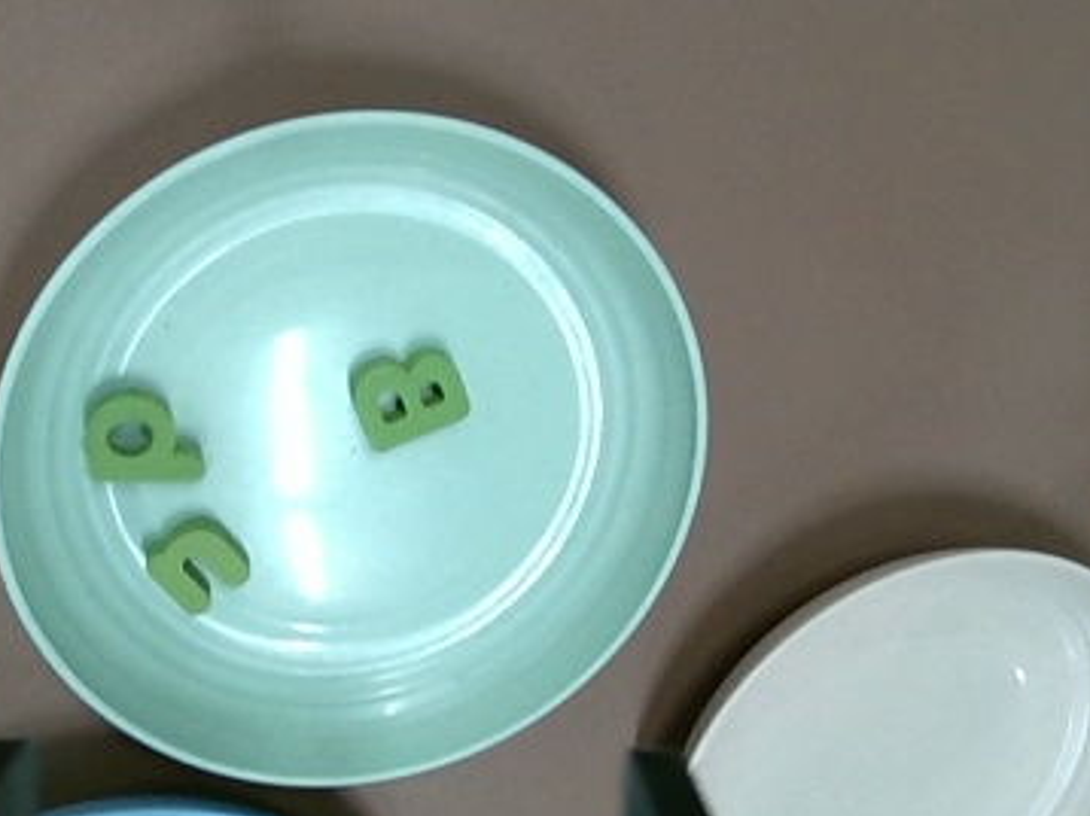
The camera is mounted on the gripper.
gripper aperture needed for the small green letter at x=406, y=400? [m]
0.029 m

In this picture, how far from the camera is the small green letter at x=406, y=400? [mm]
326 mm

